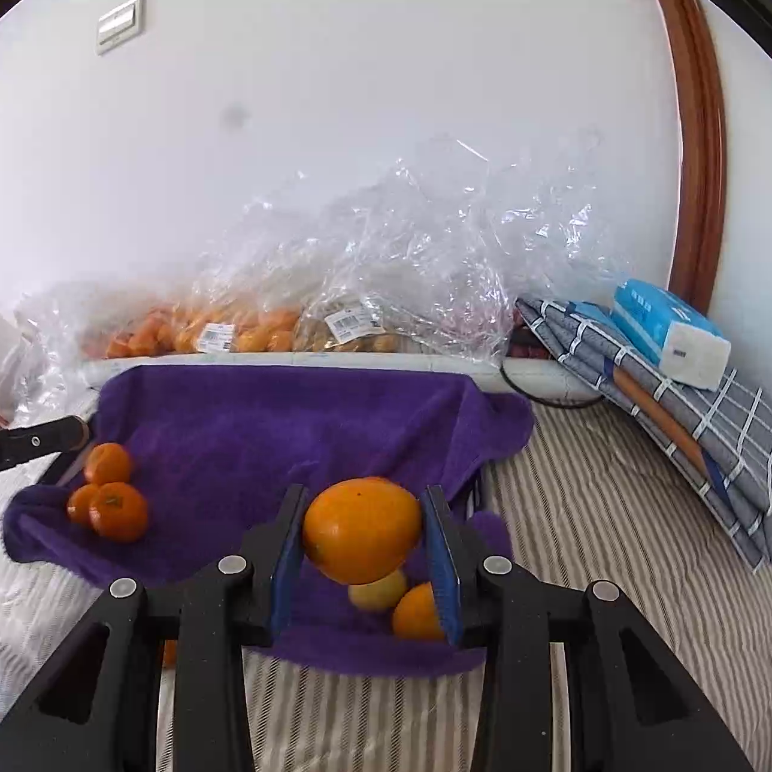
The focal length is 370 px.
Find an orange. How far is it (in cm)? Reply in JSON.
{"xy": [362, 527], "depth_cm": 9.9}
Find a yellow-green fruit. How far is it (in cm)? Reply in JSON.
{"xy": [372, 597], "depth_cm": 15.8}
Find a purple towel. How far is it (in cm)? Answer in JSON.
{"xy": [215, 441], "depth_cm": 28.0}
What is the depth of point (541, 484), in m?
0.234
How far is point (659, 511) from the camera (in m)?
0.195
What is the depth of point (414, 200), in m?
0.308
